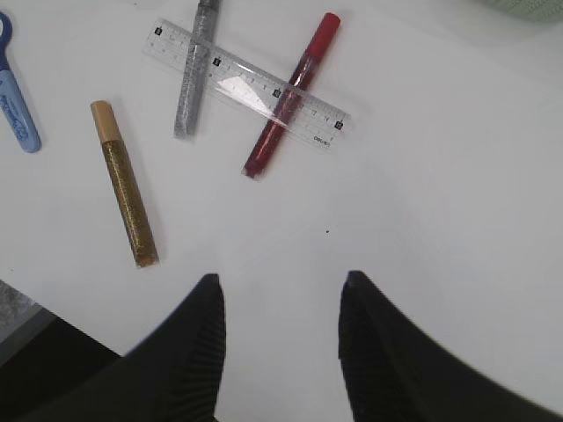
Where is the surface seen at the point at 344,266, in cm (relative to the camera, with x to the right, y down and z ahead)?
(4.4, 5.2, 31.3)

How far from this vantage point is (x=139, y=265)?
322 mm

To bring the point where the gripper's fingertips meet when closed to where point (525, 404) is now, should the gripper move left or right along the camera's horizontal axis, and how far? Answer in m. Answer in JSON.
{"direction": "right", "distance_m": 0.036}

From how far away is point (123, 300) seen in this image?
33.5 cm

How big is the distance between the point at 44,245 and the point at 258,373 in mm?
195

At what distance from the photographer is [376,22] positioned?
1.029ft

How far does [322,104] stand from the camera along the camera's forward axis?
11.95 inches

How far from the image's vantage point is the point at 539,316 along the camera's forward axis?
0.29 m

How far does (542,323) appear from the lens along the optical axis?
0.29 metres

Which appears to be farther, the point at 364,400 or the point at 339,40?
the point at 339,40

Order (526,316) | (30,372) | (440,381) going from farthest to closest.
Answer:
(30,372) → (526,316) → (440,381)

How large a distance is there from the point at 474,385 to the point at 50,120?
36.3 cm

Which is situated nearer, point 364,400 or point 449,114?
point 364,400

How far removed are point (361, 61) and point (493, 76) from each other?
91 mm

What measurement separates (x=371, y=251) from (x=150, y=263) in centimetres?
16.4

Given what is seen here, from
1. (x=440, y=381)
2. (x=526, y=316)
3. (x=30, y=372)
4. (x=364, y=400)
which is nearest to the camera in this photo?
(x=440, y=381)

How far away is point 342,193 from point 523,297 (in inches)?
5.54

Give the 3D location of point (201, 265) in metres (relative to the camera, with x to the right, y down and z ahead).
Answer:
(-0.062, 0.053, 0.327)

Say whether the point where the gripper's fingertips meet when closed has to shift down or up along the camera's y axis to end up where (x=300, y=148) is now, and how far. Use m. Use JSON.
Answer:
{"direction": "up", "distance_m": 0.060}

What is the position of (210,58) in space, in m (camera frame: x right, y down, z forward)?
(-0.053, -0.099, 0.314)

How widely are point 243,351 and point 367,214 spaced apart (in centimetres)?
13.7

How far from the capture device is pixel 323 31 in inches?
12.05

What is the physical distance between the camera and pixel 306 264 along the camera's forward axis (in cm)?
31.6

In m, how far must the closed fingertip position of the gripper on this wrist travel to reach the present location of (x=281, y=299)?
0.20

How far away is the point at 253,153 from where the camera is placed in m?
0.31

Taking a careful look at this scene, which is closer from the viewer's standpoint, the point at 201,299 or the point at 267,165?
the point at 201,299

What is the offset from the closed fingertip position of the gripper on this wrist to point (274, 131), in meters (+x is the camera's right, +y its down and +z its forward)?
(-0.005, -0.071, 0.188)
